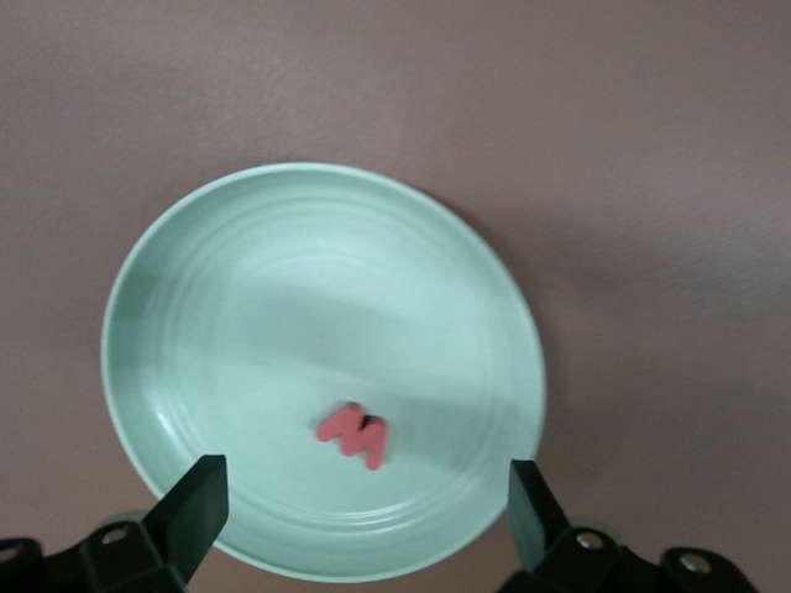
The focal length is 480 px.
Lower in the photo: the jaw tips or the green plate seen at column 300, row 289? The jaw tips.
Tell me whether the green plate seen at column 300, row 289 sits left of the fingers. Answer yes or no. yes
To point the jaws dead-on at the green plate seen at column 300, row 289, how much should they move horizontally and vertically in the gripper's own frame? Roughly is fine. Left: 4 cm; up: 6 cm.
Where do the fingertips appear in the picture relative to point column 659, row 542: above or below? Above.
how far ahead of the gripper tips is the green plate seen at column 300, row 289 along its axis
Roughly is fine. Approx. 7 cm.
